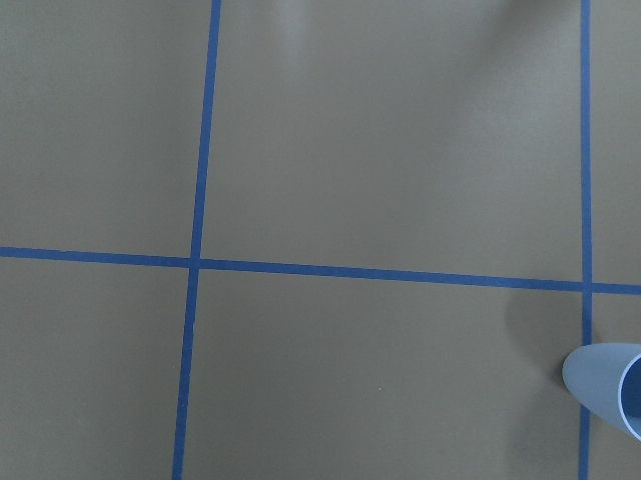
The surface at (393, 70) has a depth from the camera of 49.0 cm.
From the viewpoint of this photo, the surface at (188, 457) is 45.4 cm away.
Along the camera's viewing axis, the surface at (34, 39) is 48.5 cm out.
The depth of the surface at (348, 255) is 47.3 cm.
The surface at (370, 254) sits 47.4 cm from the camera.
The surface at (147, 90) and the surface at (393, 70) sit about 25.7 cm from each other.
The vector from the surface at (188, 457) to the surface at (370, 254) has a length of 26.8 cm.
